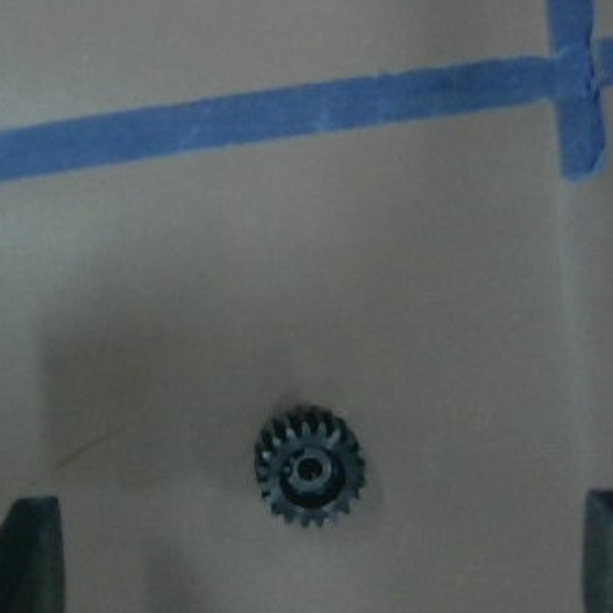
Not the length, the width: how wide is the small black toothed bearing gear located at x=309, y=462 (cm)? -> 2.2 cm.
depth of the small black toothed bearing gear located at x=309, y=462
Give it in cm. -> 17.8 cm.
